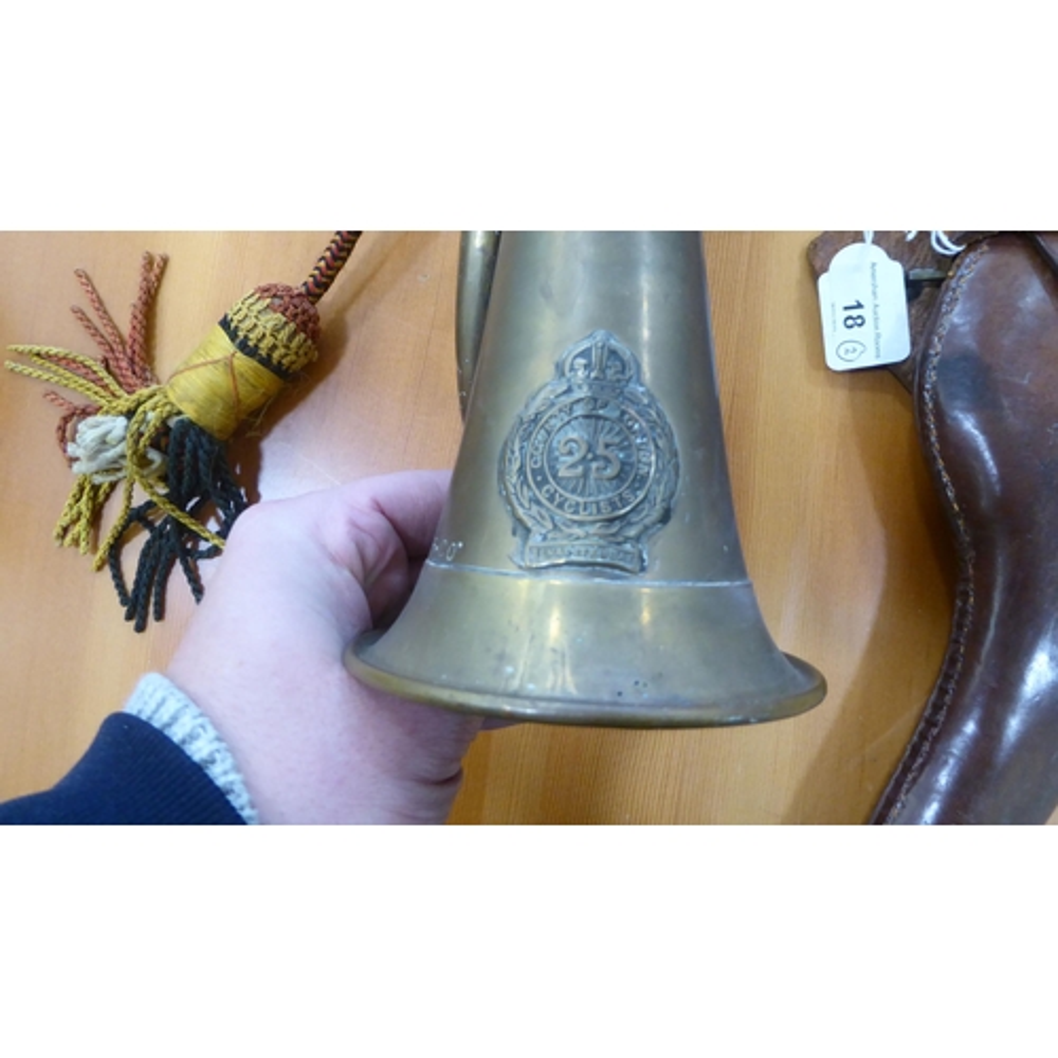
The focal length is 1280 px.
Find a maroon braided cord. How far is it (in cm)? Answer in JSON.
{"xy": [331, 265], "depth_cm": 41.4}
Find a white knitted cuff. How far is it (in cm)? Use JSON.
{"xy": [191, 737], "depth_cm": 32.4}
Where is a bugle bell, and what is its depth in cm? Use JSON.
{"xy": [589, 506], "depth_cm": 29.6}
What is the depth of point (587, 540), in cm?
29.5
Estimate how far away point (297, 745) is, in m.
0.33
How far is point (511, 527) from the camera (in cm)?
30.2
